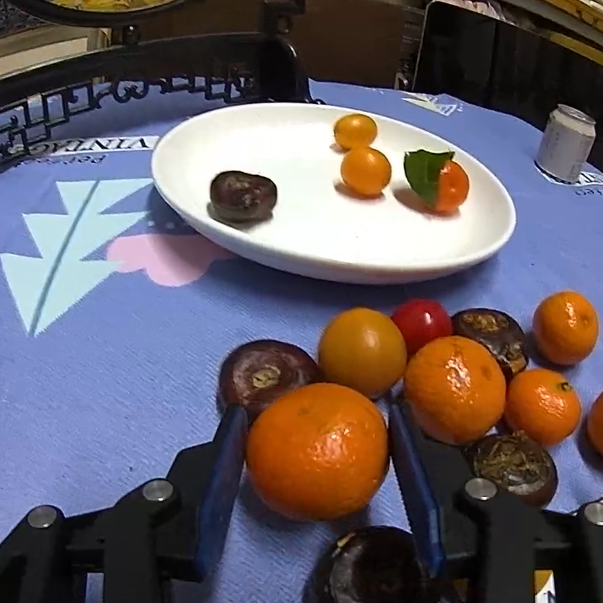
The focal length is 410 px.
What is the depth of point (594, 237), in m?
0.33
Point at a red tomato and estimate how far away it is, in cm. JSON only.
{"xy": [420, 321], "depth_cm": 18.0}
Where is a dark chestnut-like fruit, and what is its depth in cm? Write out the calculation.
Position in the image: (258, 372)
Endpoints: (220, 397), (303, 350)
Apparent size = sqrt((303 - 220)**2 + (397 - 350)**2) = 95 px
Real size ~ 3.8 cm
Depth = focal length * real size / apparent size = 410 * 3.8 / 95 = 16.4 cm
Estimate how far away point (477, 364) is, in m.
0.15
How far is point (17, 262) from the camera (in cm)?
19.7
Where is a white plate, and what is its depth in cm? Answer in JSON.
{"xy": [325, 234], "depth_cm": 24.7}
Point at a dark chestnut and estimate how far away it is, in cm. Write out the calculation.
Position in the image: (240, 198)
Endpoints: (210, 197), (277, 197)
Apparent size = 277 - 210 = 67 px
Real size ~ 4.0 cm
Depth = focal length * real size / apparent size = 410 * 4.0 / 67 = 24.5 cm
